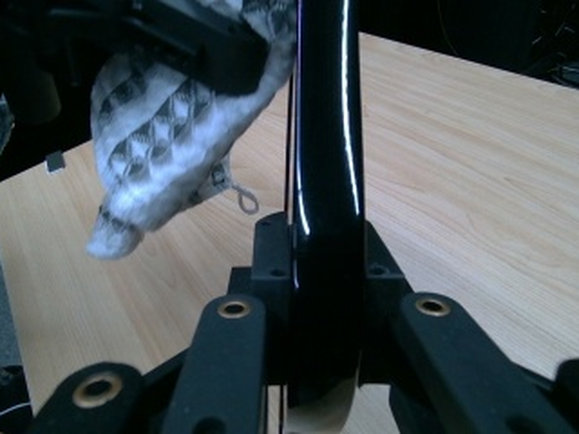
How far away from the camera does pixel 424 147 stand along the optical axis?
0.41 metres

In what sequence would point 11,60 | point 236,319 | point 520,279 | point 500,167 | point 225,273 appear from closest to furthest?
point 236,319, point 11,60, point 520,279, point 225,273, point 500,167

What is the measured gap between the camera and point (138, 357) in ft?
0.93

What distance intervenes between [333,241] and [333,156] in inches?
0.67

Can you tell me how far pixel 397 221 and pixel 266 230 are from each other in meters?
0.26

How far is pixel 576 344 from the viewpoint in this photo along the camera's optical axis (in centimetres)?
24.7

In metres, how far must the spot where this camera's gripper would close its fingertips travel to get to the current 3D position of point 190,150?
0.05

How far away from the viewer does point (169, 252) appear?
35.5cm

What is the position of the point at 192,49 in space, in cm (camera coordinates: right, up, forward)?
(-2.9, 5.1, 11.8)

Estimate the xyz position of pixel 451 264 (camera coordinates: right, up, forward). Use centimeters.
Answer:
(12.3, -3.7, 30.2)

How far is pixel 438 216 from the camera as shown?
33.9 centimetres

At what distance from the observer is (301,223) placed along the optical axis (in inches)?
3.05

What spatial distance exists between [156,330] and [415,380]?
268 millimetres

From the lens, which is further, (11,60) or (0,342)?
(0,342)

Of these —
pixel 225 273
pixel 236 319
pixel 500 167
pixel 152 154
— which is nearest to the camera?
pixel 236 319

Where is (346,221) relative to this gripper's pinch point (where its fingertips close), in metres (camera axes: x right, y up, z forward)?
(0.006, 0.008, -0.035)

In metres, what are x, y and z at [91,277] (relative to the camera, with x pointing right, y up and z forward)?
(-0.177, -0.054, 0.344)

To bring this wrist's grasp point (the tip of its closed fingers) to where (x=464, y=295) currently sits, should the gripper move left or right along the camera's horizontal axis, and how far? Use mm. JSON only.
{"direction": "right", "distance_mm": 118}

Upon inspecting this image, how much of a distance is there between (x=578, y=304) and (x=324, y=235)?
0.27 m

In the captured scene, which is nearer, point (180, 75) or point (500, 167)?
point (180, 75)

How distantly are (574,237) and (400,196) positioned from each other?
134 mm

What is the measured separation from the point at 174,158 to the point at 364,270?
0.269 feet

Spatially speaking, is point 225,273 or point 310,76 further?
point 225,273

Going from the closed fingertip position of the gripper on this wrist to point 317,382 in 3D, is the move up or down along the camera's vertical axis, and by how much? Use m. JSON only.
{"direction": "down", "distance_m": 0.025}

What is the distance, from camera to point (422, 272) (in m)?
0.30

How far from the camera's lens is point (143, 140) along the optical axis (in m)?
0.13

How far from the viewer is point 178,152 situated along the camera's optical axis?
13.2 centimetres
